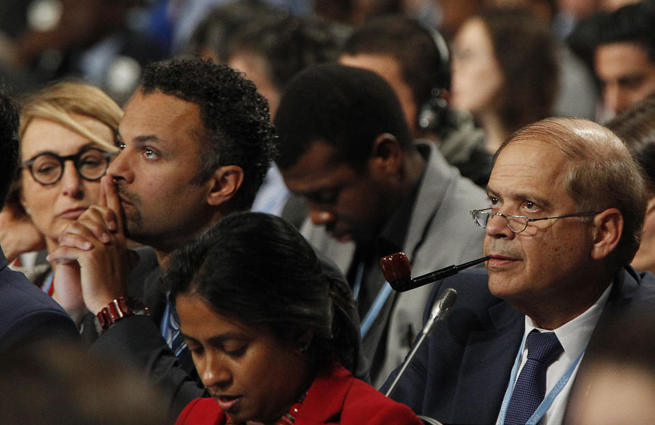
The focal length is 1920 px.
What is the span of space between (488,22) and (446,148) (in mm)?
2644

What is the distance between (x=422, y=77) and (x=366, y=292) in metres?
2.14

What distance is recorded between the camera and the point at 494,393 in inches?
183

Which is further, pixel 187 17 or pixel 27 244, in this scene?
pixel 187 17

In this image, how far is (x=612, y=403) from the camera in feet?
6.20

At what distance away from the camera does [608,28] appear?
9.58 meters

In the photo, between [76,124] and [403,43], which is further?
[403,43]

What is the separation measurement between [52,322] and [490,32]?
7.13 metres

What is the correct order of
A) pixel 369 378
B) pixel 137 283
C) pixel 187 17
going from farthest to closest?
1. pixel 187 17
2. pixel 137 283
3. pixel 369 378

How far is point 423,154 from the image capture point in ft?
24.5

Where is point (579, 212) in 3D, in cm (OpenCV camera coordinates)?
(58, 0, 442)

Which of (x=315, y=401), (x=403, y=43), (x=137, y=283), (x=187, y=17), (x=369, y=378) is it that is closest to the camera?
(x=315, y=401)

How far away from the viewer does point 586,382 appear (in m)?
2.46

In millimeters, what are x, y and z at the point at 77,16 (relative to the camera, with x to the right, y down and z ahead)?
(-1741, -1363, 13383)

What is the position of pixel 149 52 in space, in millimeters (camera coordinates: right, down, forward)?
(-1205, -1083, 12992)

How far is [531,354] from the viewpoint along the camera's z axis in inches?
180

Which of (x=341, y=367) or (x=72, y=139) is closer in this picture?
(x=341, y=367)

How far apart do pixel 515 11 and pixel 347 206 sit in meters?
4.44

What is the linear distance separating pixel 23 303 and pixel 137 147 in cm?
139

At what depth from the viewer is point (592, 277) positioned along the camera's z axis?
4480mm

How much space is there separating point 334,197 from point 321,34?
11.7ft

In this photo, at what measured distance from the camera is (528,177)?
14.7 ft

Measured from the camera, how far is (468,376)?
483 cm
